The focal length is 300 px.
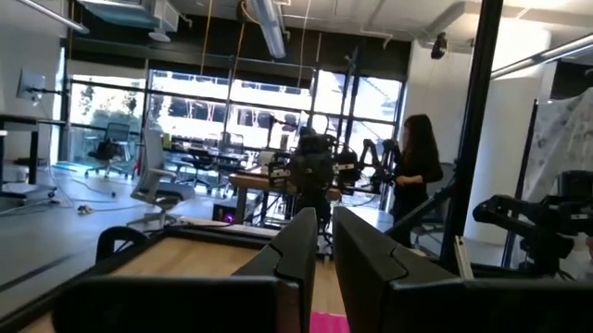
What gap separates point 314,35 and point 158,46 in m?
2.322

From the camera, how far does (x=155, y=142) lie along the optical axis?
10.712 ft

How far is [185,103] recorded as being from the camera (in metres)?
4.459

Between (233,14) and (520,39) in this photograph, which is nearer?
(520,39)

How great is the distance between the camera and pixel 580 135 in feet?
8.723

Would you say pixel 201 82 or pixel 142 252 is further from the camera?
pixel 201 82

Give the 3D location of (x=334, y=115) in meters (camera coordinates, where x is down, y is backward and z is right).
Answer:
(-0.797, -4.381, 0.516)

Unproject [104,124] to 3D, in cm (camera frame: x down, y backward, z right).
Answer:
(-69.1, -452.5, -295.6)

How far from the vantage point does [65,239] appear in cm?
268.9

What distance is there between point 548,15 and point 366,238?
15.114 feet

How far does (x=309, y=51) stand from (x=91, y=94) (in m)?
3.329

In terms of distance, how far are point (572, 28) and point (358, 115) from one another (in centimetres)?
258.5

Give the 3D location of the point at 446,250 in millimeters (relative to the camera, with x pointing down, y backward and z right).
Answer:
(208, -770, 381)

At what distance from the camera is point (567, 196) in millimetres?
766

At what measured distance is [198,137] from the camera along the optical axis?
4.442m

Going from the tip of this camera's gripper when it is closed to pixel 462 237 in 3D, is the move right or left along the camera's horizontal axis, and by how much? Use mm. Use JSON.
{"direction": "right", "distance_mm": 410}

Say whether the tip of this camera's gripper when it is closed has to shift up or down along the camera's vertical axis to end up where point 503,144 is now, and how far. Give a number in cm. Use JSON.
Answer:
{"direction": "up", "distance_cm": 32.1}

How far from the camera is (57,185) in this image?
4.116 meters

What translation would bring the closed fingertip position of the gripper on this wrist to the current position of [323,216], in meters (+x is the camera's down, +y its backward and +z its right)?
(0.097, -0.629, 0.052)

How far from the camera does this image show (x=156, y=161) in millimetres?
3199

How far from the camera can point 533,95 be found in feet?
11.530

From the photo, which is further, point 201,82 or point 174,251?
point 201,82

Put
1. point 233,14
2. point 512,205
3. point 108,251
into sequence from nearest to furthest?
point 108,251 < point 512,205 < point 233,14

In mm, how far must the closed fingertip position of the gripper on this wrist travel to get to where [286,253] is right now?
42

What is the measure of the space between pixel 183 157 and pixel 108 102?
156.5 cm

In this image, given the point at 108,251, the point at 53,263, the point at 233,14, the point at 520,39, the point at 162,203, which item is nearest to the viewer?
the point at 108,251

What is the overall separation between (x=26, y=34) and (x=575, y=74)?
6386 mm
